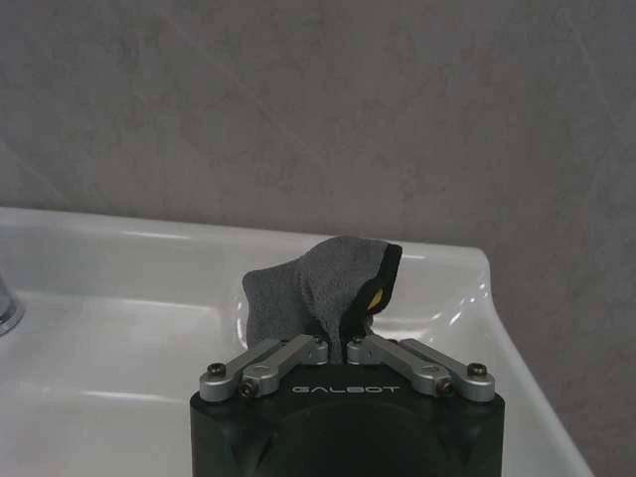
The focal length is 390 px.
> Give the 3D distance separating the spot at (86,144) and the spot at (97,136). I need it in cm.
Around 1.2 cm
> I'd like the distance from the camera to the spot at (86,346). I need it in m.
Around 0.292 m
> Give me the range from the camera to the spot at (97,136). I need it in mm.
Around 294 mm
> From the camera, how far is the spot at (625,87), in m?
Around 0.290 m
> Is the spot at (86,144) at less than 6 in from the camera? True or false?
False
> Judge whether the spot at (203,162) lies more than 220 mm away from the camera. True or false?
True
